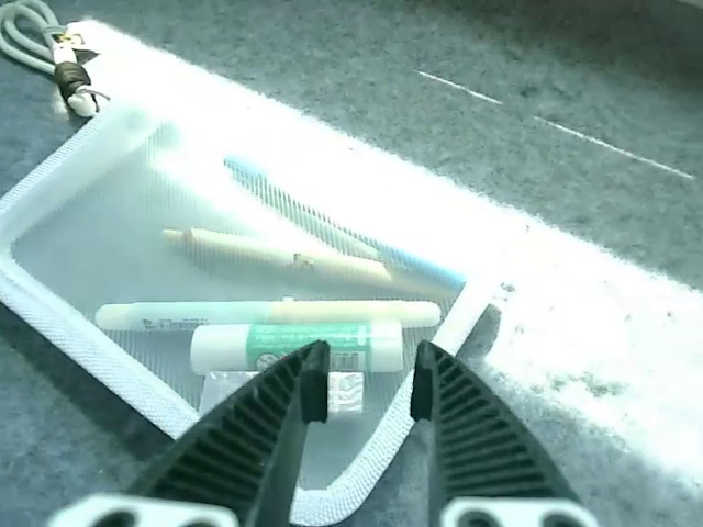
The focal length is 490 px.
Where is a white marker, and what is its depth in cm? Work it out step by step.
Pixel: (143, 315)
Edges: (96, 317), (440, 312)
Apparent size = √((440 − 96)² + (317 − 312)²) = 344 px
Actual size ≈ 14.9 cm
Distance = focal length × actual size / apparent size = 490 × 14.9 / 344 = 21.2 cm
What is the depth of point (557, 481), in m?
0.083
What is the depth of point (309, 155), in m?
0.263
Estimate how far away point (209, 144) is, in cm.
26.7
